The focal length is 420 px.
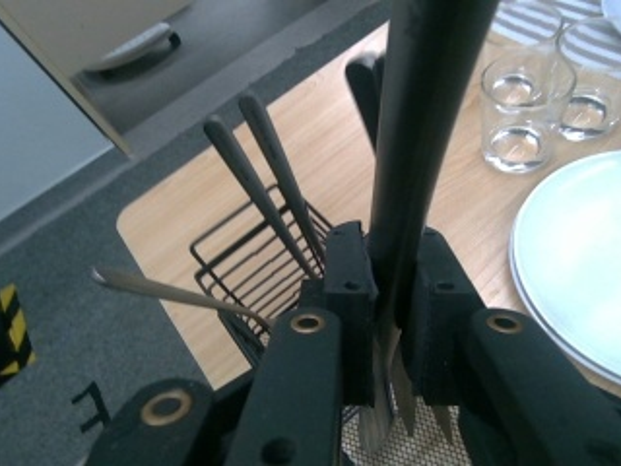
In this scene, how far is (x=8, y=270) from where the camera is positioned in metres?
1.402

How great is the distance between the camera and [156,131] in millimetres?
1609

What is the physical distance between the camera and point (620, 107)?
35.7cm

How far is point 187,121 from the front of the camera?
158.9 cm

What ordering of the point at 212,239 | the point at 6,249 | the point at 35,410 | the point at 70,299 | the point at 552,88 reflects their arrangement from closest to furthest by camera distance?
the point at 552,88 → the point at 212,239 → the point at 35,410 → the point at 70,299 → the point at 6,249

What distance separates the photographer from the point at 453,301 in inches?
2.98

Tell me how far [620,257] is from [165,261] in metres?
0.410

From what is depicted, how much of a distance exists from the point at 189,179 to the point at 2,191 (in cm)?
121.8

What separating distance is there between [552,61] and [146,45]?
1826 mm

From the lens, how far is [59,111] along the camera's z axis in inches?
53.49

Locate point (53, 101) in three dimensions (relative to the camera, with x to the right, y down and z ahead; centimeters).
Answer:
(-78.7, -40.3, 133.3)

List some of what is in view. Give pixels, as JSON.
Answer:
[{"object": "wire basket", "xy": [247, 263]}, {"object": "glasses", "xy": [557, 88]}]

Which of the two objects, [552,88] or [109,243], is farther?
[109,243]

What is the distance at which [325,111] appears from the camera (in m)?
0.505

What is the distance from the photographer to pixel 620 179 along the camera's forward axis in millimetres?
335

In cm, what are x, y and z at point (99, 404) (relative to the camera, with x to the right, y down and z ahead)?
(-50.7, 41.6, 104.5)

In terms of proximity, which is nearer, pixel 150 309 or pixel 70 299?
pixel 150 309

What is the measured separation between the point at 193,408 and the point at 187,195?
0.451 m
